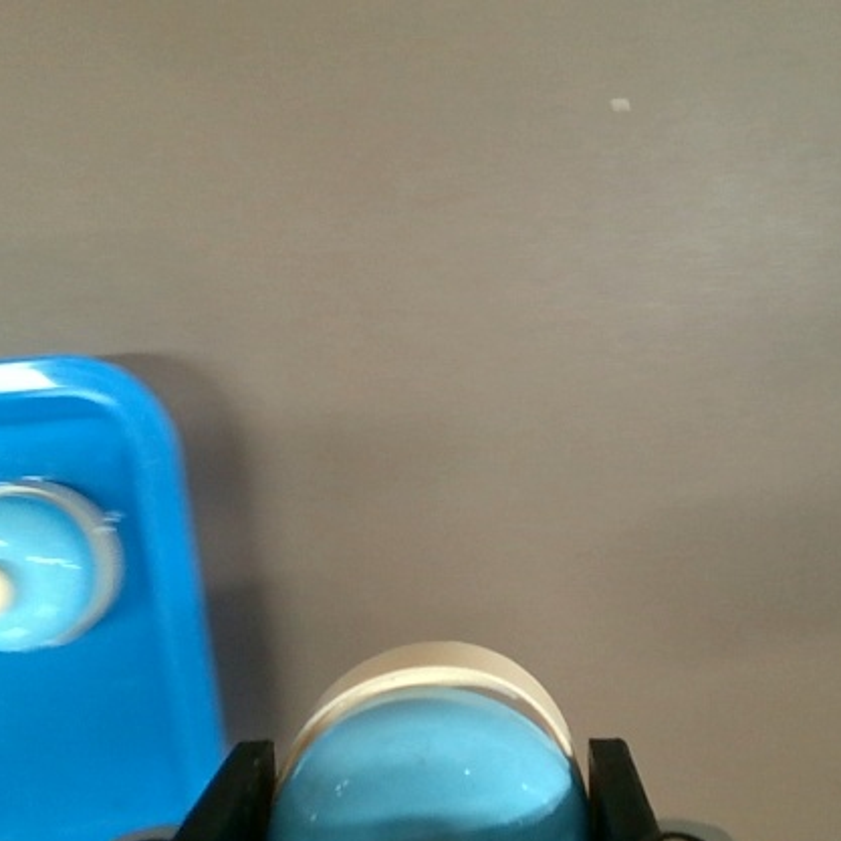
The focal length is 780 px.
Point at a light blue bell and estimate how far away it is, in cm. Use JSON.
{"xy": [432, 839], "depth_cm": 11.8}
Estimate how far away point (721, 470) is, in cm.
31.9
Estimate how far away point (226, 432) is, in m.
0.30
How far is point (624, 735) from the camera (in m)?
0.34
